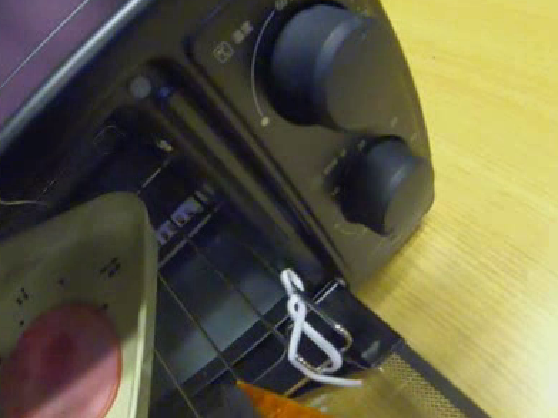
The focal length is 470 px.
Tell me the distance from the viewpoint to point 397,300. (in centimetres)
22.8
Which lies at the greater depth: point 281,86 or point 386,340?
point 386,340
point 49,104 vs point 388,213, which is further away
point 388,213
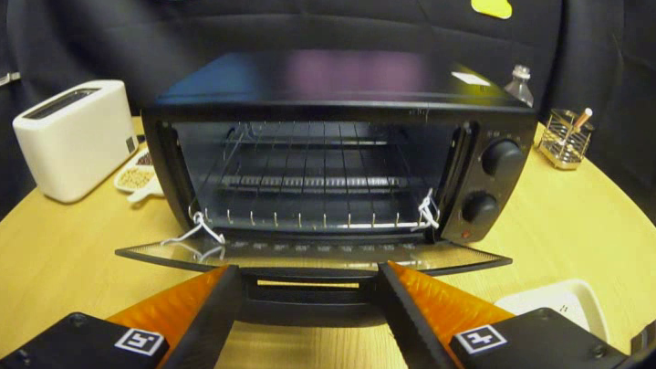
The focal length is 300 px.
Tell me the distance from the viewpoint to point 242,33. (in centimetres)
61.3
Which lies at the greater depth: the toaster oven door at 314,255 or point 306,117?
toaster oven door at 314,255
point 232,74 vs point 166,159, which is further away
point 232,74
